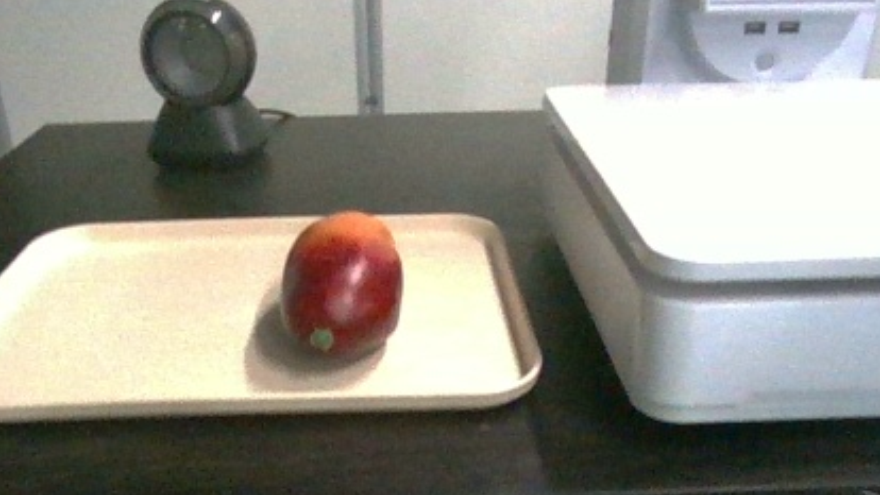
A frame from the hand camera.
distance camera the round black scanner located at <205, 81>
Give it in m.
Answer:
0.701 m.
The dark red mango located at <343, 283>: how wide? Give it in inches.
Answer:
2.4 in.
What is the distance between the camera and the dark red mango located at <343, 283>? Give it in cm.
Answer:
40.8 cm.
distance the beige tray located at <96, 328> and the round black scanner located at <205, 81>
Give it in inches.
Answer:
12.2 in.
